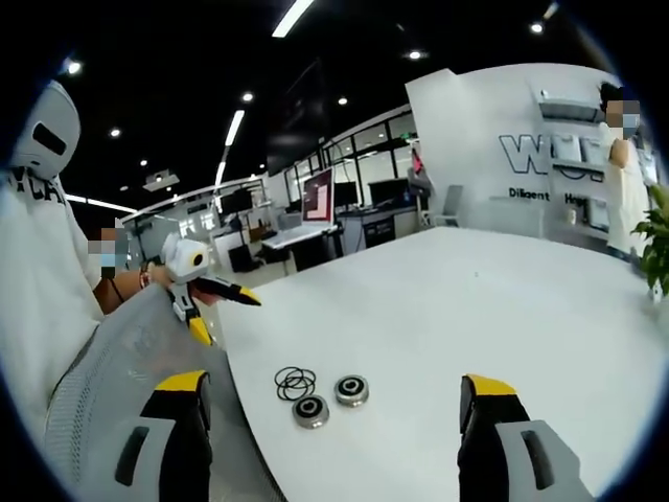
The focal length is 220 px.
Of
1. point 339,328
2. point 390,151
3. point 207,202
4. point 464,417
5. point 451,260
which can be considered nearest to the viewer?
point 464,417

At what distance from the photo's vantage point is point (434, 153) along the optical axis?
2159mm

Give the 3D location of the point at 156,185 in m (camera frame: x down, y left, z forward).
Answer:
(-1.798, 3.899, 3.341)

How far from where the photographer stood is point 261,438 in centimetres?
18.7

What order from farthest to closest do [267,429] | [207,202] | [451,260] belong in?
[207,202] > [451,260] > [267,429]

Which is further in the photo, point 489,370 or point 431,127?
point 431,127

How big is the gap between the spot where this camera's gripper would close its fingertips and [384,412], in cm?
14.0

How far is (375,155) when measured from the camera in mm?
3801

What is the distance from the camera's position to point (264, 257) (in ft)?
12.81

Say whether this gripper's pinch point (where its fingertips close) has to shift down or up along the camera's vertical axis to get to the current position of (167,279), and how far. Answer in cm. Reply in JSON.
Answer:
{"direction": "up", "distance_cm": 4.1}

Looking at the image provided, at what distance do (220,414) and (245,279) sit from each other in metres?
3.46

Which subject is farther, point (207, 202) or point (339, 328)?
point (207, 202)

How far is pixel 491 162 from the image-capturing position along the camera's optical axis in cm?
174.1

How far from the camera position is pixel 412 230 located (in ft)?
8.30

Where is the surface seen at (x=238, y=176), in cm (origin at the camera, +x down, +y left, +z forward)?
(-236.7, 249.7, 491.2)

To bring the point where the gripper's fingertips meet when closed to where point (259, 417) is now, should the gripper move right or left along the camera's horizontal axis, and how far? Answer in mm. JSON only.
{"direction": "left", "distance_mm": 100}

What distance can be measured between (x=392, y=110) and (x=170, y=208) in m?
5.38

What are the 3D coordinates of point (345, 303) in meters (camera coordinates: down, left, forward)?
(0.078, -0.020, 0.486)

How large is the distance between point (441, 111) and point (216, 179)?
498.8 centimetres

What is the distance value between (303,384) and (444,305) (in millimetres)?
302

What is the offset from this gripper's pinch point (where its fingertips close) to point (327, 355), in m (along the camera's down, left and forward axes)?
(0.073, 0.018, 0.201)

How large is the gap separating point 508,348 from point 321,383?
28.1 cm

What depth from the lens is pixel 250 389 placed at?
267mm

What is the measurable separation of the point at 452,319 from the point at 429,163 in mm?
2498

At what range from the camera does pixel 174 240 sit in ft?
1.05

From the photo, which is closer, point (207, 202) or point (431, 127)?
point (431, 127)

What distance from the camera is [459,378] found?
227 millimetres
